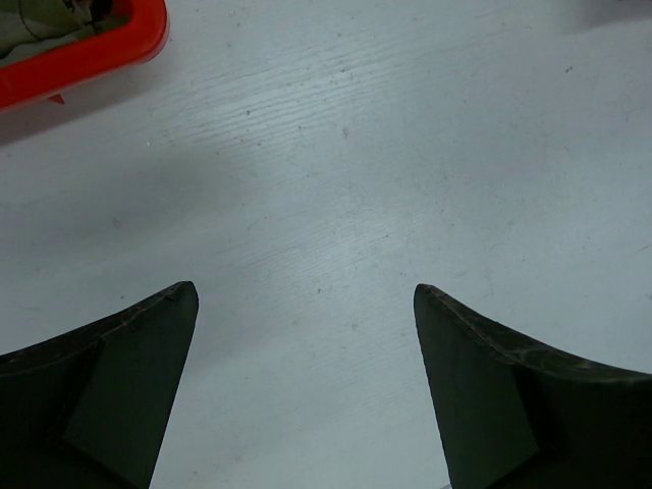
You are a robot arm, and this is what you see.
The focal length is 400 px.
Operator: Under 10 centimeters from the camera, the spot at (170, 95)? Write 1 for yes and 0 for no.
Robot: 0
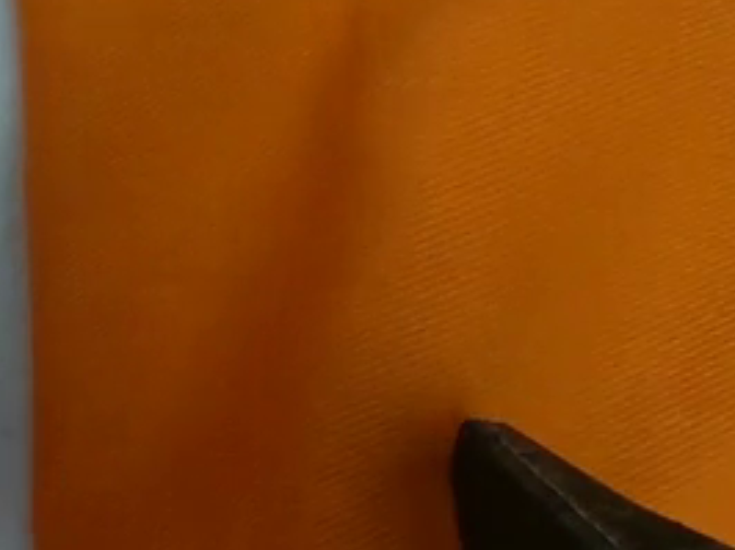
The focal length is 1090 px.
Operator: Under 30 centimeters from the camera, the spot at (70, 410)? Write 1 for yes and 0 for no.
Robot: 1
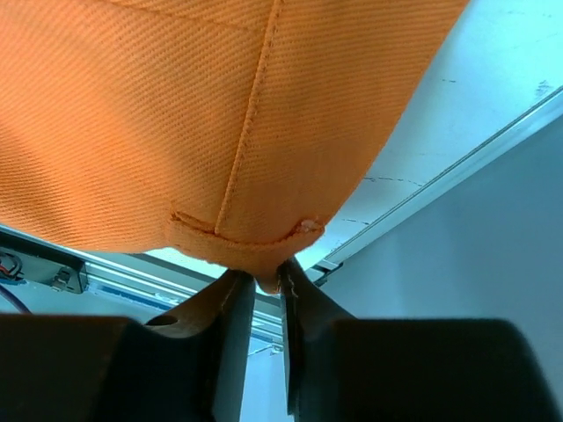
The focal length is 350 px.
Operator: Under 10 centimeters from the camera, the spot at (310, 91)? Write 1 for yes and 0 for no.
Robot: 1
